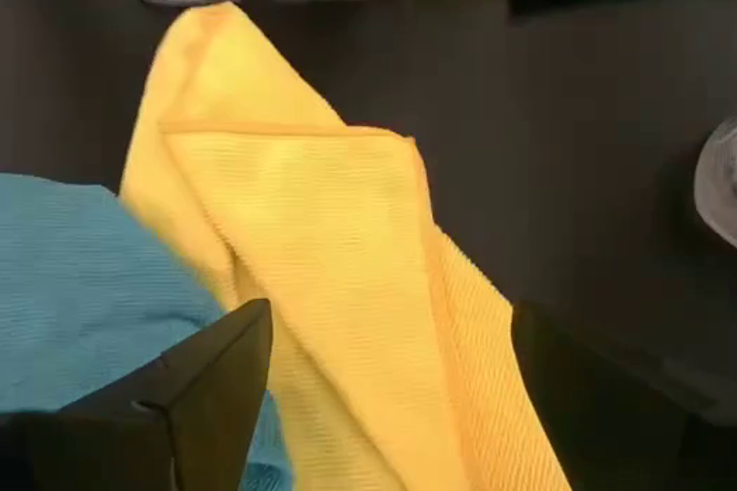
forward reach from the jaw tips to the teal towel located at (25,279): 5.3 centimeters
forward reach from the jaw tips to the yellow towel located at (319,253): 6.9 centimeters
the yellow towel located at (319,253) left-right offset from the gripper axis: 2.2 centimeters left
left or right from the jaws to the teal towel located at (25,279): Left
